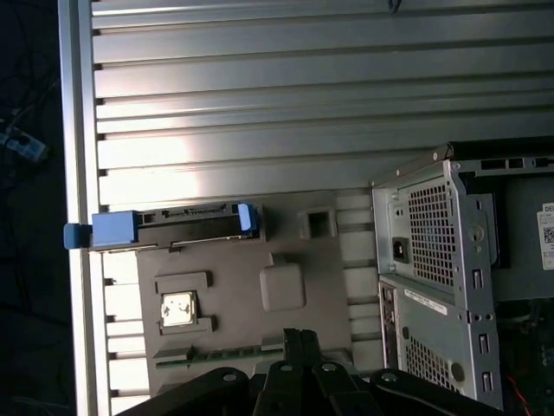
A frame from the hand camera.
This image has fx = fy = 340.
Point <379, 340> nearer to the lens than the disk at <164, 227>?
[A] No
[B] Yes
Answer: A
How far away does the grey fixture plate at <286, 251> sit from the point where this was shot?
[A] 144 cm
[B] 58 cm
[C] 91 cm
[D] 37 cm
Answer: D
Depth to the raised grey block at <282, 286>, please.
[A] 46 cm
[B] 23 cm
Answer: B
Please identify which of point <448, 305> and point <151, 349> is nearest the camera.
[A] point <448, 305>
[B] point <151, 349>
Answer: A
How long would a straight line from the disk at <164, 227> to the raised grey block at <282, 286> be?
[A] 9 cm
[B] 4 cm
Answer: A
